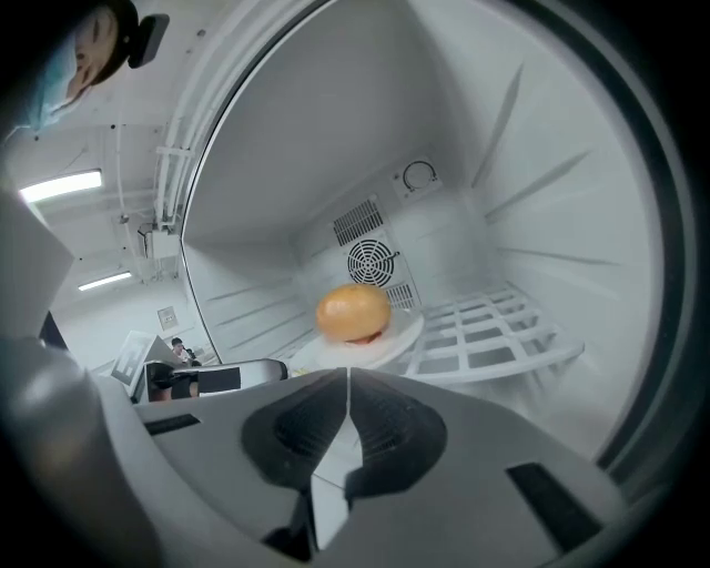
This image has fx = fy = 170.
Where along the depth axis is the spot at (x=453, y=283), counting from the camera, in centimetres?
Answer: Looks like 21.7cm.
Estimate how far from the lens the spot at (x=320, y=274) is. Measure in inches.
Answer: Somewhere near 13.0in.
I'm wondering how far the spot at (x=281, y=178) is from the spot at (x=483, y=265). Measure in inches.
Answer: Approximately 11.1in.
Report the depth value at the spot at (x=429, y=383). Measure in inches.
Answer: Estimated at 3.6in.
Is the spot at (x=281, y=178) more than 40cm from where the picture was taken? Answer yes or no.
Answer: no
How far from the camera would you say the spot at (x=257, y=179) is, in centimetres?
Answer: Roughly 16.2cm.
